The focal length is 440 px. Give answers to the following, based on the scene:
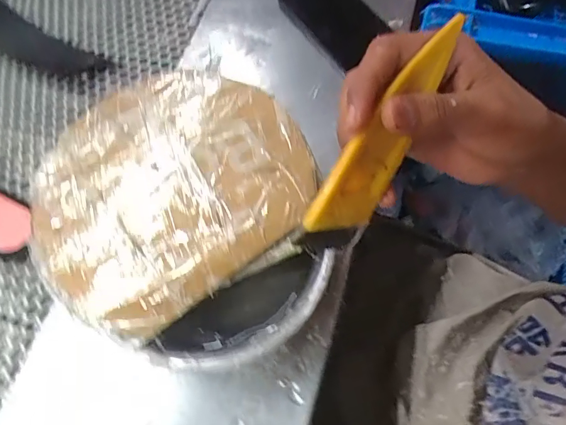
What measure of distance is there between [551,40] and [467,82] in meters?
0.345

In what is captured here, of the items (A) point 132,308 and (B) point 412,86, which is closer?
(B) point 412,86

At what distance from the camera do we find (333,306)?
1.199ft

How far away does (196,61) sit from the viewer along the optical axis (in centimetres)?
49.9

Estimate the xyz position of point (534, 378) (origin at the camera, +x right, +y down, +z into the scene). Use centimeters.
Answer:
(18.8, 12.4, 32.6)

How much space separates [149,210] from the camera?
34.6 centimetres

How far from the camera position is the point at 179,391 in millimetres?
354

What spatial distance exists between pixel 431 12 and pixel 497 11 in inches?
3.05

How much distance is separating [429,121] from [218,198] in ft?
0.581

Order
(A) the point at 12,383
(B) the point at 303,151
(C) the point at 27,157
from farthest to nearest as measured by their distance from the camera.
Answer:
1. (C) the point at 27,157
2. (A) the point at 12,383
3. (B) the point at 303,151

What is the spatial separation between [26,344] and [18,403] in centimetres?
5.0

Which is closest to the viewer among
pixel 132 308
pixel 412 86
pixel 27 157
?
pixel 412 86

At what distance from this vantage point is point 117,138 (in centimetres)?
36.8

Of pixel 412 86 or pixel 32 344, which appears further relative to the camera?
pixel 32 344

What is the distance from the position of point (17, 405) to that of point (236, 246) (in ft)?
0.796

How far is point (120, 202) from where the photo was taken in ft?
1.137

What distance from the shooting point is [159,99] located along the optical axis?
38.0cm

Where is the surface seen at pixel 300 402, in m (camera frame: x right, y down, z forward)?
(0.014, 0.148, 0.341)

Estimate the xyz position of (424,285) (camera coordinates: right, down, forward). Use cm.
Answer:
(16.7, 8.5, 51.4)

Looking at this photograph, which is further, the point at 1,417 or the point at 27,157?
the point at 27,157

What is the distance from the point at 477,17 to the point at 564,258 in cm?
77.7

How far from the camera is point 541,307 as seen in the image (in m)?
0.406

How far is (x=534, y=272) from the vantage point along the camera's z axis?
1057 millimetres
